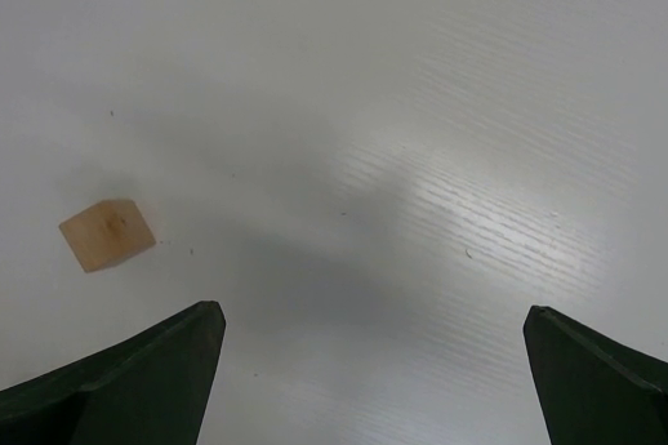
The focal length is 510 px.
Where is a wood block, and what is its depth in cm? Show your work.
Position in the image: (110, 231)
Endpoints: (73, 253), (140, 215)
Span in pixels = sqrt((140 - 73)^2 + (253 - 215)^2) = 77 px
True span: about 3.9 cm
Depth = focal length * true span / span in pixels = 510 * 3.9 / 77 = 25.8 cm
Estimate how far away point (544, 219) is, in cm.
28.9
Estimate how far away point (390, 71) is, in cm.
28.2
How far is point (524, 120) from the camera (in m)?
0.284
